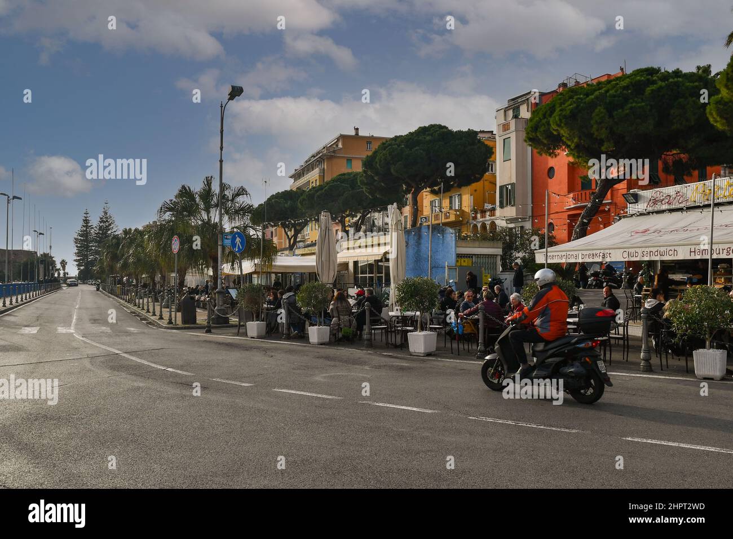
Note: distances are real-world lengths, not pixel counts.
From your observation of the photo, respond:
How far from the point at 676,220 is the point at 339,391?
14.3m

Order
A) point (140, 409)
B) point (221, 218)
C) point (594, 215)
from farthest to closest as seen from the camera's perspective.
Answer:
point (594, 215)
point (221, 218)
point (140, 409)

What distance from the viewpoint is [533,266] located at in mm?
31516

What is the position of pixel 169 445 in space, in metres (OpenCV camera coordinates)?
(-1.87, 1.67, 5.64)

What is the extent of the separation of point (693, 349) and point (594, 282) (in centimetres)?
1567

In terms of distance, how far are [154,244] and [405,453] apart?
2519cm

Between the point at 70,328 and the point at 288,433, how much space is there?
58.0 ft

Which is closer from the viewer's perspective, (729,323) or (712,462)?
(712,462)

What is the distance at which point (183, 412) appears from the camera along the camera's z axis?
23.3ft

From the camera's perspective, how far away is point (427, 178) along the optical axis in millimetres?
47969

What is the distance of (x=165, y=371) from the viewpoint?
10.7 metres

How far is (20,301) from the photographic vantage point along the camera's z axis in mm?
45812

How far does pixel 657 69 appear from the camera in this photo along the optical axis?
30.0 meters

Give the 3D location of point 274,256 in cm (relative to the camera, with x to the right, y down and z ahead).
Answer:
(-422, -61, 2725)

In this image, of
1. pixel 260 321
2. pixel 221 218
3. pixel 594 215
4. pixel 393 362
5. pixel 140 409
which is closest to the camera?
pixel 140 409

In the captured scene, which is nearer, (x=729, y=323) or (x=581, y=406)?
(x=581, y=406)

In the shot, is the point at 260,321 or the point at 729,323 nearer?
the point at 729,323

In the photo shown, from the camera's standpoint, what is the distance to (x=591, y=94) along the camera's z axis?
30406 millimetres

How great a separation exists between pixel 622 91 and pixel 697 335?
75.5 ft

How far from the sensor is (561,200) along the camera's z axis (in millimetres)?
41000

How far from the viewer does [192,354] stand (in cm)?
1334

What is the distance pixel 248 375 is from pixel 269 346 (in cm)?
503

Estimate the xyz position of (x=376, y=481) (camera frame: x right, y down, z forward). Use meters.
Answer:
(0.08, 1.64, 4.56)
